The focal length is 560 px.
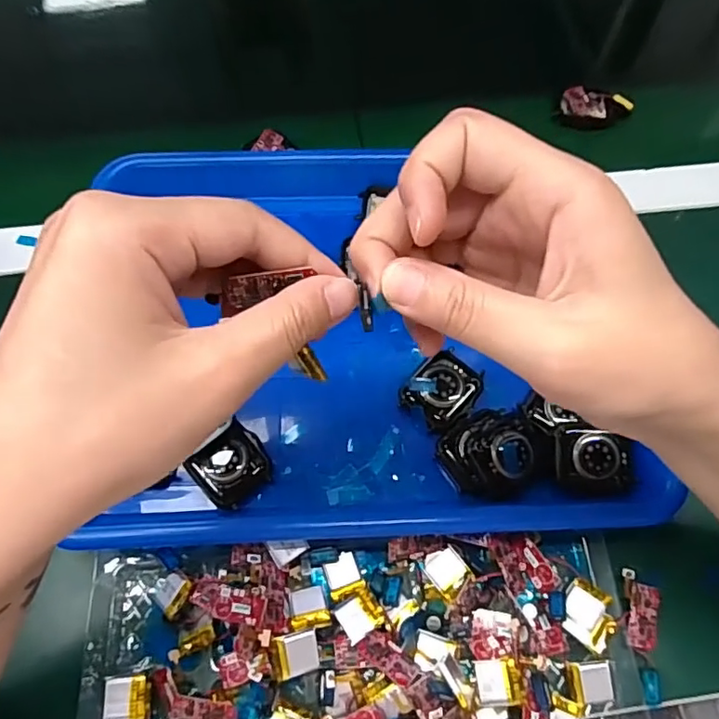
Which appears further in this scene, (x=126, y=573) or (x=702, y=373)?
(x=126, y=573)

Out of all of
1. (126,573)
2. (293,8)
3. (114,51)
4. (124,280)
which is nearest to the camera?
(124,280)

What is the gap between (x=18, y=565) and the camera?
0.144m

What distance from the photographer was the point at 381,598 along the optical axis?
10.93 inches

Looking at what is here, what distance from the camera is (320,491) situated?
30.1cm

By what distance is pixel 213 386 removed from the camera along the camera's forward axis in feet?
0.476

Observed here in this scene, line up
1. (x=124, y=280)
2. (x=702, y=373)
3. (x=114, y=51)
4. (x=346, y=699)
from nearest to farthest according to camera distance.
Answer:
(x=124, y=280)
(x=702, y=373)
(x=346, y=699)
(x=114, y=51)

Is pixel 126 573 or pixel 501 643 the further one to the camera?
pixel 126 573

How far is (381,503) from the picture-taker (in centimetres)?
29.9

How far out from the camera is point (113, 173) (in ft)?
1.174

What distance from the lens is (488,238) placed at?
7.26 inches

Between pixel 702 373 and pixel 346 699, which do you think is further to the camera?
pixel 346 699

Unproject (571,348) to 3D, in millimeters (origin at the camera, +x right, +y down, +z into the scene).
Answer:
(57, -3, 153)

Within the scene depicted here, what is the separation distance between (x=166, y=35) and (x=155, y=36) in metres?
0.032

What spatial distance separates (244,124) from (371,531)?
1127mm

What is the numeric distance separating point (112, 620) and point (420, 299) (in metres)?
0.232

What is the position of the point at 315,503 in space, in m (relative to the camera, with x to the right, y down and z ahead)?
(-0.023, 0.076, 0.299)

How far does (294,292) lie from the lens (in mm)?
166

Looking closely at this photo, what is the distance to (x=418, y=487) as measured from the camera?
301mm

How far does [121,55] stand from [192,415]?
1381mm

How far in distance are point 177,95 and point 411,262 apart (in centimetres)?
129.4

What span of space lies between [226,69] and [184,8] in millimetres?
127

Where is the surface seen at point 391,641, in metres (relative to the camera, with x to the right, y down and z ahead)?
(0.015, 0.134, 0.269)
